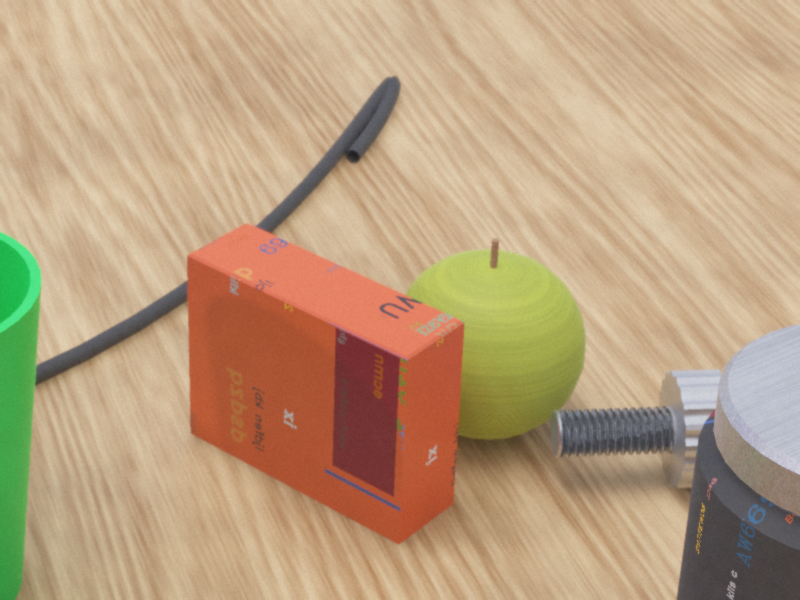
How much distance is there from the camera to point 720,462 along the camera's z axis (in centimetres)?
50.7

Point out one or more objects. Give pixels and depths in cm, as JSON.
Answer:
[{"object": "bolt", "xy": [645, 426], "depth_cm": 67.7}]

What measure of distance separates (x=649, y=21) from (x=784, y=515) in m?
0.546

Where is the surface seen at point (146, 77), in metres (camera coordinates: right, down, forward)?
(-0.112, -0.098, 0.932)

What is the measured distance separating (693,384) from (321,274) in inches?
4.90

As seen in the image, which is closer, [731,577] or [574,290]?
[731,577]

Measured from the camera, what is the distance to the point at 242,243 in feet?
2.208

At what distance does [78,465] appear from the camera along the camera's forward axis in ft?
2.255

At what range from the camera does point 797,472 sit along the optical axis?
1.576 ft

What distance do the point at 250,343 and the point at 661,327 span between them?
17.9 centimetres

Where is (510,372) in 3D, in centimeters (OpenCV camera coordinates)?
(3.5, 2.3, 67.3)

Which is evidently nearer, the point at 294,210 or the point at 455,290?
the point at 455,290

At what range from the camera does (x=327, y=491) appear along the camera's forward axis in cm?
66.9

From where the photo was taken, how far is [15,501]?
0.605 meters

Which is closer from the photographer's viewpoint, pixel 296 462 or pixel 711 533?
pixel 711 533

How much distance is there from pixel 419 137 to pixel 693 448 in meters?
0.269

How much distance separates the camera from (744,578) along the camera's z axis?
0.500 metres

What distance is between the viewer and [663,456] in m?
0.696
